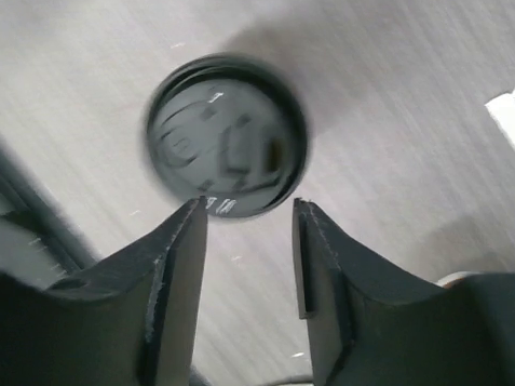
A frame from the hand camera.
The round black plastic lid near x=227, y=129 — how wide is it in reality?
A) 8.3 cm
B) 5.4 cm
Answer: A) 8.3 cm
